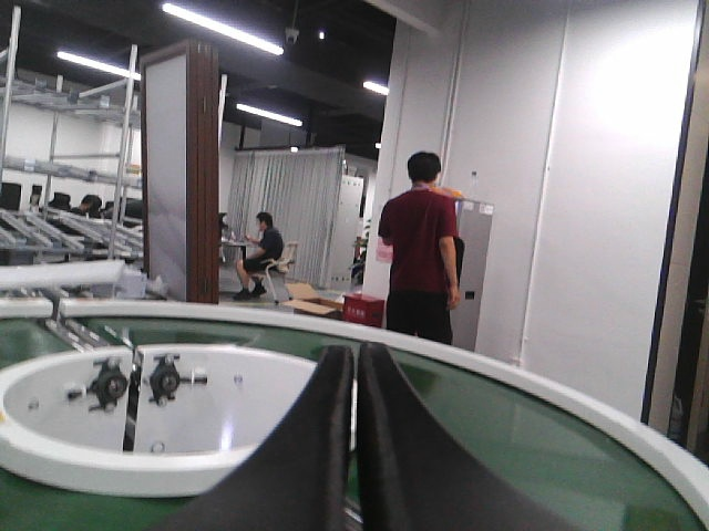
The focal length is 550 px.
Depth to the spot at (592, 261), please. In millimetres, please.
Around 3332 millimetres.

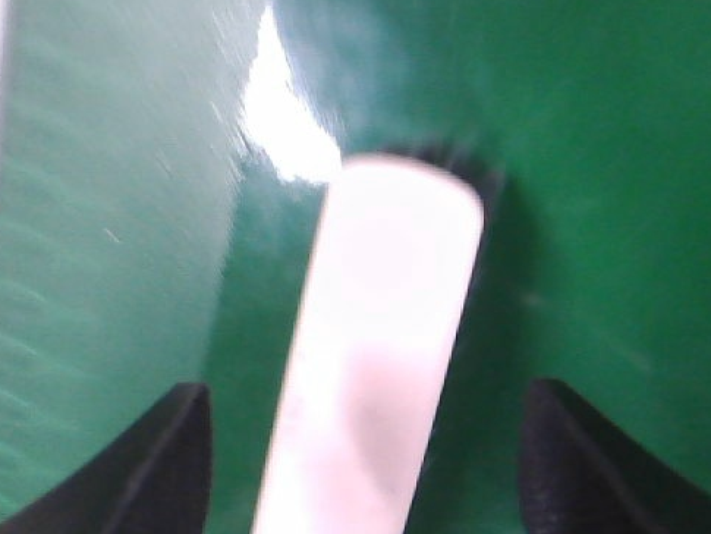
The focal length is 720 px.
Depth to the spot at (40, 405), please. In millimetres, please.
Around 265 millimetres.

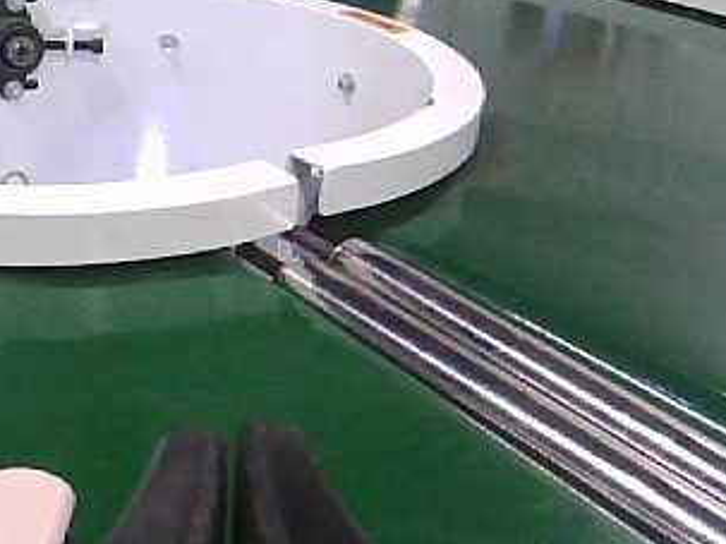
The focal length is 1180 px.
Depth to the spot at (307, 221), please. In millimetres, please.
Around 726 millimetres.

